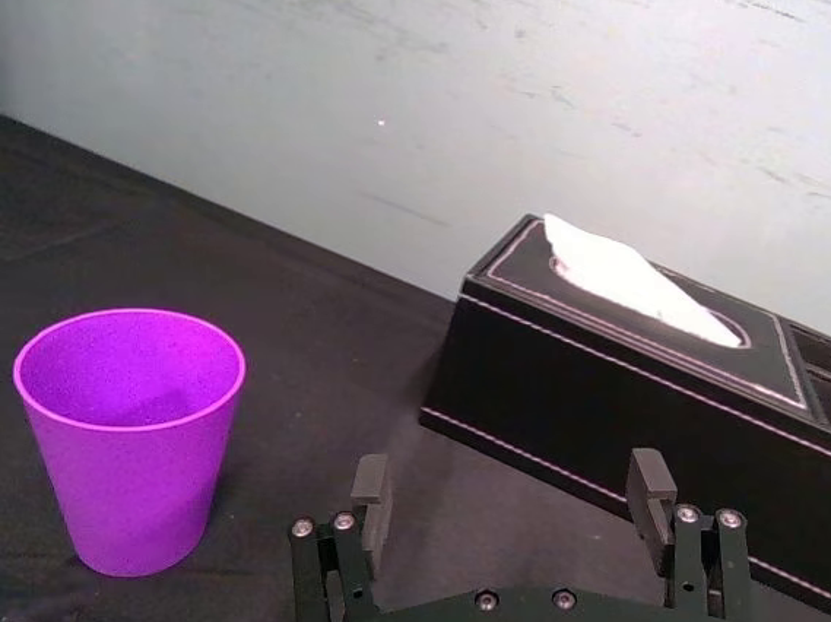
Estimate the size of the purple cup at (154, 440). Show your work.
True size ~ 9.2 cm
Endpoints: (108, 311), (193, 547)
Apparent size = sqrt((193 - 108)**2 + (547 - 311)**2) = 251 px
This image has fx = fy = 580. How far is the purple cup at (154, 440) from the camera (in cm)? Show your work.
Depth = focal length * true size / apparent size = 580 * 9.2 / 251 = 21.3 cm
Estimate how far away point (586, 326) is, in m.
0.263
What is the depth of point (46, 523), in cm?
21.3
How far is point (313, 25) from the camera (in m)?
0.646
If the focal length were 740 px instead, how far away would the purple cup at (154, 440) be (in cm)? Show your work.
Depth = focal length * true size / apparent size = 740 * 9.2 / 251 = 27.1 cm
